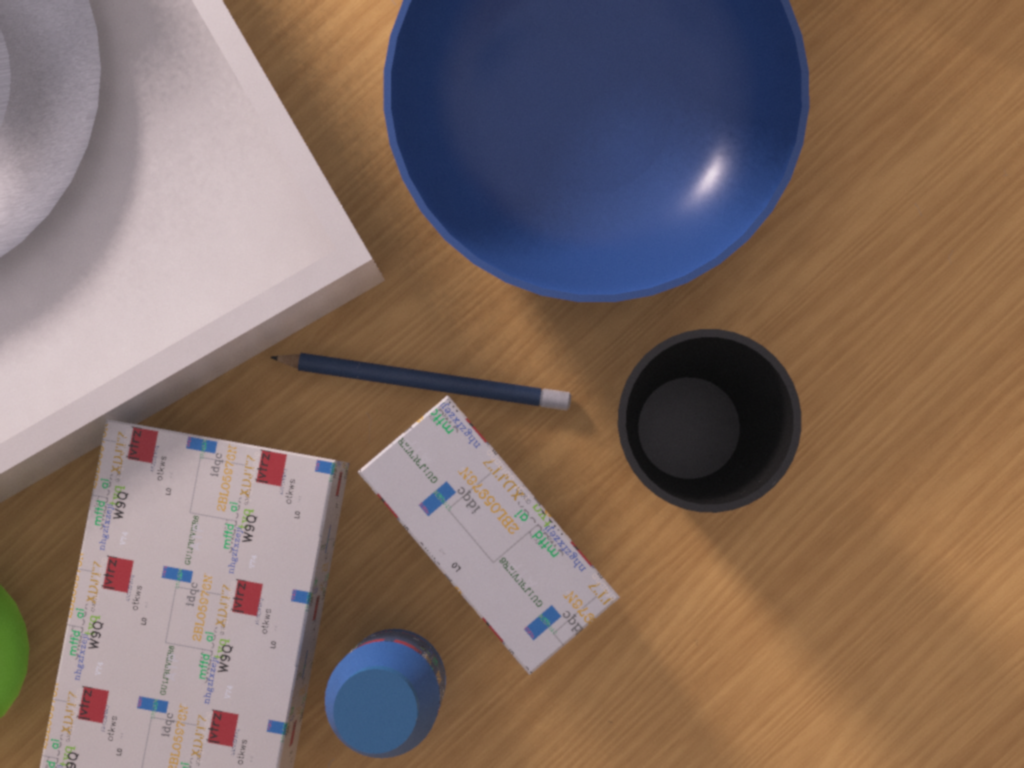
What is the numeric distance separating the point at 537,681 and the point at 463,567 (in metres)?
0.182

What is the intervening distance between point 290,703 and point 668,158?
0.896 ft

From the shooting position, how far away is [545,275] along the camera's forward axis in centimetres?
78.7

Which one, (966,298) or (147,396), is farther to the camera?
(966,298)

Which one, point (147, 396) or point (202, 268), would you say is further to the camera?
point (202, 268)

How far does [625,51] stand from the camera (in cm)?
81.7

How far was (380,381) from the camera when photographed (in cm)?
80.7

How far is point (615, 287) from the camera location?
2.559ft

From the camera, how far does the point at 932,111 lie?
32.26 inches

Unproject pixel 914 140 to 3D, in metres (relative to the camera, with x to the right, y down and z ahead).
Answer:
(0.170, -0.103, 0.819)

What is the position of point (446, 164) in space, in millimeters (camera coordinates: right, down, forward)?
(-27, -90, 800)

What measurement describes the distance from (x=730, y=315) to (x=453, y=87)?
0.150 meters

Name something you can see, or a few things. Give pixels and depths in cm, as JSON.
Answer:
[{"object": "box", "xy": [488, 535], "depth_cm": 63.8}, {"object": "pen", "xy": [427, 380], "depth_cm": 80.5}]

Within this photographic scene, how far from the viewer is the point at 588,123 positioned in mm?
815

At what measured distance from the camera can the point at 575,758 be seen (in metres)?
0.804

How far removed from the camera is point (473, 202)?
80.0 cm
